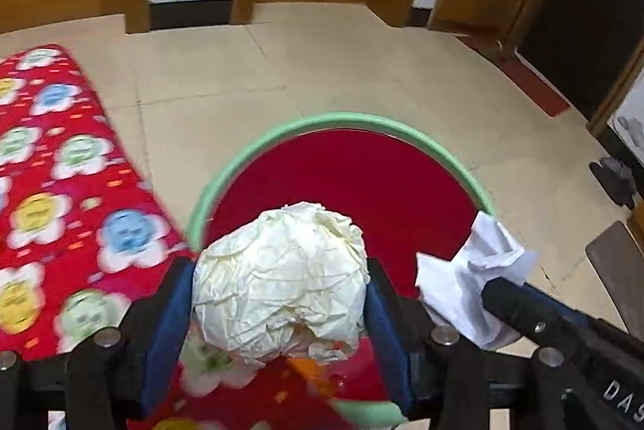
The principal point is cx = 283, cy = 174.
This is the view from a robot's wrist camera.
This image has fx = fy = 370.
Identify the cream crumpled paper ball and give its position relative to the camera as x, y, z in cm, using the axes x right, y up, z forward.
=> (0.0, -3.2, 10.1)
